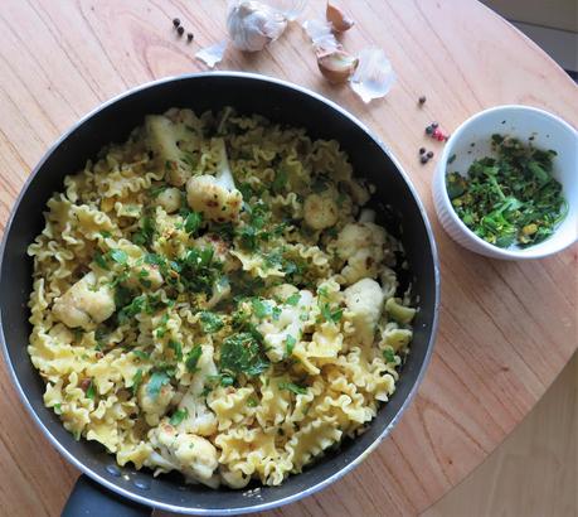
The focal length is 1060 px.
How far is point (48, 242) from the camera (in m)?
0.714
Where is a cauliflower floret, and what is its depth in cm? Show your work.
Location: (197, 399)
Endpoints: (194, 433), (207, 344)
Span in the image = √((207 - 194)² + (433 - 344)²) = 90 px
Physical span ≈ 5.9 cm
Depth = focal length · physical span / span in the image = 1060 · 5.9 / 90 = 69.5 cm
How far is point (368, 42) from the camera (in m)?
0.749
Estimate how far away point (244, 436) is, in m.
0.692
